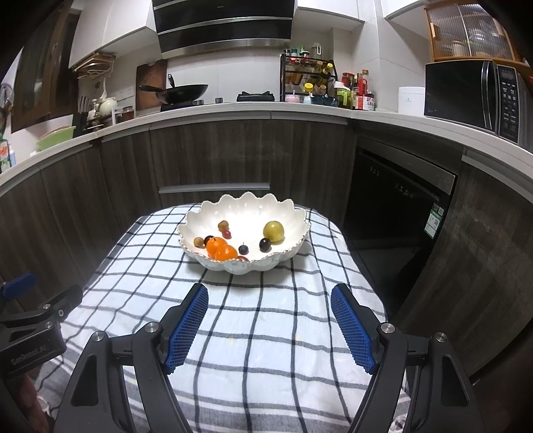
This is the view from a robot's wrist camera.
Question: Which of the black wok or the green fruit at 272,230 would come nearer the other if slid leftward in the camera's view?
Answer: the green fruit

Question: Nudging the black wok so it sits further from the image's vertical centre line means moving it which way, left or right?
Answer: left

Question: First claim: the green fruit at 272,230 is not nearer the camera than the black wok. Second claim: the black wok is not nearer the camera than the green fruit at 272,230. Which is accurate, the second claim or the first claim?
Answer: the second claim

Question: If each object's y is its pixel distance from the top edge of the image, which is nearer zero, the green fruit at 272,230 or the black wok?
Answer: the black wok

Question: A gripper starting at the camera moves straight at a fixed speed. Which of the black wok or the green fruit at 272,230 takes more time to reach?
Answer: the black wok

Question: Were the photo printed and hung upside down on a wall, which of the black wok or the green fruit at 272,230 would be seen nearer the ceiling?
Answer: the green fruit

